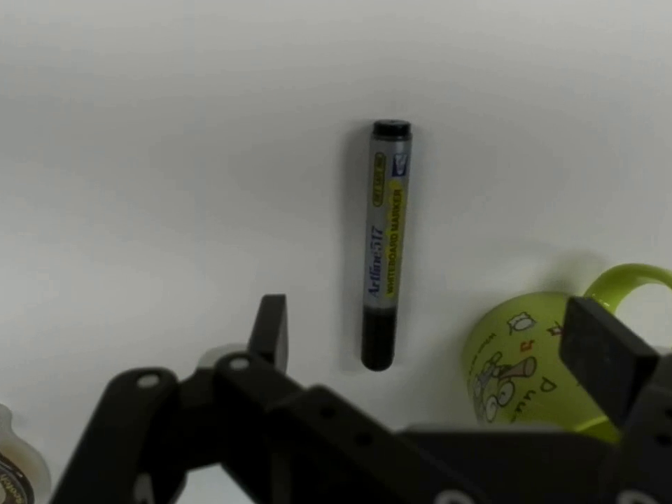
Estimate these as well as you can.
- Depth to the pen at (386, 239), please.
- 23.9 centimetres
- How far off is the cup at (525, 350) from whoever took this picture?
- 23.1 centimetres
- how much further back is the spot at pixel (117, 348) compared to the spot at pixel (136, 159)
- 4.0 centimetres
- The spot at pixel (54, 301) or the spot at pixel (448, 50): which one is farther away from the camera?
- the spot at pixel (54, 301)
